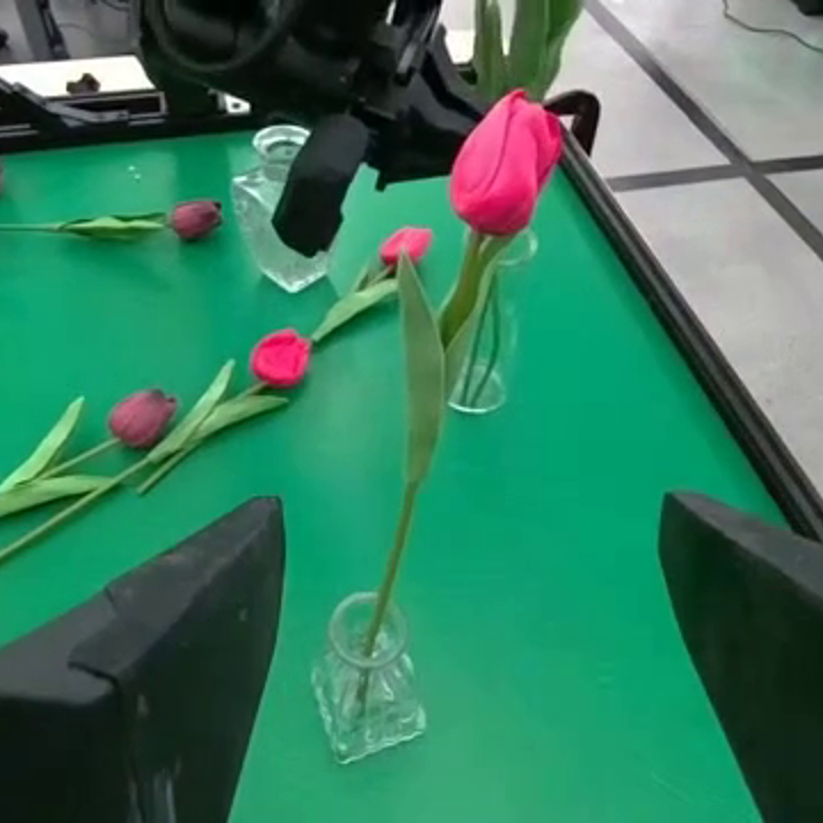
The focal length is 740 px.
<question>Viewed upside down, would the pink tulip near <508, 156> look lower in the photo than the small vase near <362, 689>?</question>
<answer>yes</answer>
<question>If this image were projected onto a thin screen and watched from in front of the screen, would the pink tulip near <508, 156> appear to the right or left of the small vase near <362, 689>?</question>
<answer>right</answer>
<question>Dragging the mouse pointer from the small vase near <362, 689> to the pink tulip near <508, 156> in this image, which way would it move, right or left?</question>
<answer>right</answer>
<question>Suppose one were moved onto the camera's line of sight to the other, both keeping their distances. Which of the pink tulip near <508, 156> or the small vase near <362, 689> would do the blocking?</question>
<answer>the pink tulip</answer>
